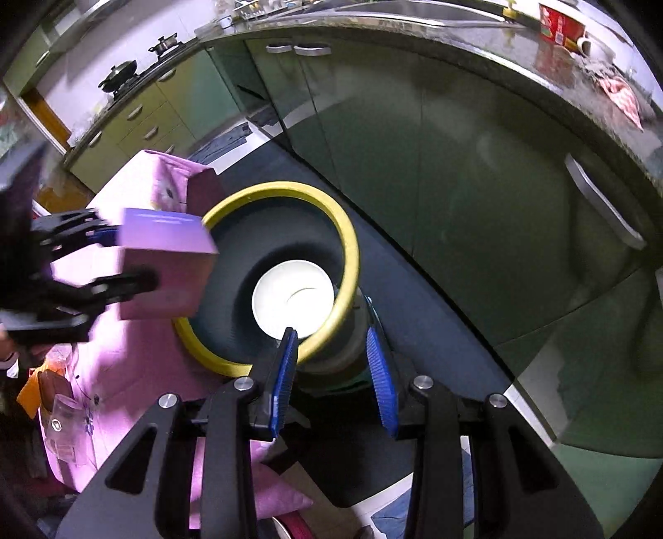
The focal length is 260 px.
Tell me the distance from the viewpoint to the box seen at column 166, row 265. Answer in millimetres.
160 mm.
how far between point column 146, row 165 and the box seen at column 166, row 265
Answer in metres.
0.333 m.
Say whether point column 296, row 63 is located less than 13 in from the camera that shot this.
No.
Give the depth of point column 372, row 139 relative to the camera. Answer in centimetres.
53.8 cm.
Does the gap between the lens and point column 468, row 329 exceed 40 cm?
Yes.
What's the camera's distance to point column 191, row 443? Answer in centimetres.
6.2 cm.
